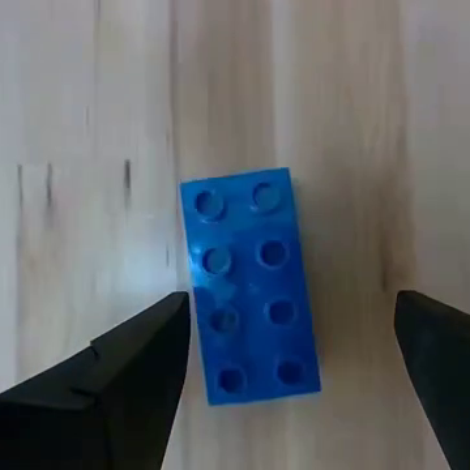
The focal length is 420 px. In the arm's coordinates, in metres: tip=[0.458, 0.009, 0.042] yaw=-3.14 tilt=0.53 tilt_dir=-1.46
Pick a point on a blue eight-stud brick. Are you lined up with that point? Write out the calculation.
Blue eight-stud brick: at (250, 287)
Going straight down, the gripper lands at: (292, 313)
Error right in the image ~ -0.011 m
Error up in the image ~ 0.006 m
Image right, in the arm's axes = (cos(yaw), sin(yaw)) = (cos(-3.14), sin(-3.14)) = (-1.000, -0.002)
Image up, in the arm's axes = (-sin(yaw), cos(yaw)) = (0.002, -1.000)
Move = error right * image right + error up * image up = -0.011 * (-1.000, -0.002) + 0.006 * (0.002, -1.000) = (0.011, -0.006) m
Target = tip + move = (0.458, 0.009) + (0.011, -0.006) = (0.469, 0.003) m
Length of the move = sqrt(0.011**2 + (-0.006)**2) = 0.013 m
Lined up (within 0.02 m)? 0.013 < 0.02, so yes
